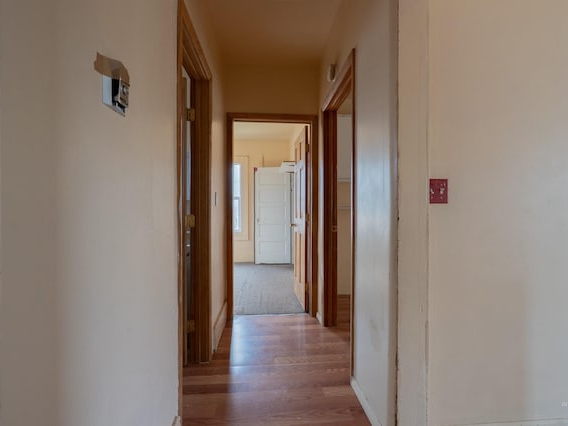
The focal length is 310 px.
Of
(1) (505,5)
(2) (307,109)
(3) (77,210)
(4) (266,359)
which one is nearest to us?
(3) (77,210)

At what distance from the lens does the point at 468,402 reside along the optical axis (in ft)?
4.64

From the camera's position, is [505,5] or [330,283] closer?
[505,5]

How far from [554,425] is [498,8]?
197 cm

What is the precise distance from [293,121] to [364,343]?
7.55 feet

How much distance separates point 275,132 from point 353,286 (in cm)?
440

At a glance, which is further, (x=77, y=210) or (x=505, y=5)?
(x=505, y=5)

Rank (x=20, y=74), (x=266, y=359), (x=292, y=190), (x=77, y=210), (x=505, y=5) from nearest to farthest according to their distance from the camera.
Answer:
(x=20, y=74), (x=77, y=210), (x=505, y=5), (x=266, y=359), (x=292, y=190)

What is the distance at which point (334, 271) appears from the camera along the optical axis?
115 inches

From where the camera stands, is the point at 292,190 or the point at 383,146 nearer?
the point at 383,146

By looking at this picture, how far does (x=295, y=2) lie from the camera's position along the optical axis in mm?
2301

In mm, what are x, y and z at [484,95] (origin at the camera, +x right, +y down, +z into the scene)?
(931, -545, 1413)

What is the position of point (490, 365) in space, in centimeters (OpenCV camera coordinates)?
(96, 71, 142)

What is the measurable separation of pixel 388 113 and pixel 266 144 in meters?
5.43

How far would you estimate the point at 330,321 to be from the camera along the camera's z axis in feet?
9.68

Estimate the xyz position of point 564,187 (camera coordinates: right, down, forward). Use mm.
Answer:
(1344, -122, 1451)

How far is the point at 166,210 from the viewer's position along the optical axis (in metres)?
1.35

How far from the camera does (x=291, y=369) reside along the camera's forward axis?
7.07 feet

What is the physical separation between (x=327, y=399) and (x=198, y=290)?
1114mm

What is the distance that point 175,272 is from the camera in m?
1.47

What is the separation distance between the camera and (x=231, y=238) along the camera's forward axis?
3213 mm

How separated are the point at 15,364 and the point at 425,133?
4.66 ft

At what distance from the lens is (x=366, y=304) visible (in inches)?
68.8
